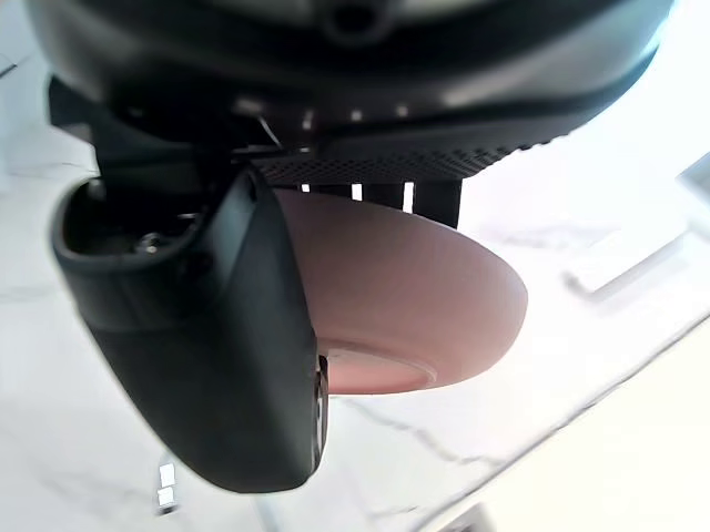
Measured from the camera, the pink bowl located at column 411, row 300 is 8.2 centimetres away.
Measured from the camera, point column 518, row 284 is 10.1 centimetres away.
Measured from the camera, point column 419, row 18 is 4.2 centimetres away.
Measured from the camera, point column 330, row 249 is 7.5 centimetres away.
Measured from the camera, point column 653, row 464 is 33.0 centimetres away.
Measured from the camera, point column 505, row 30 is 3.9 centimetres away.
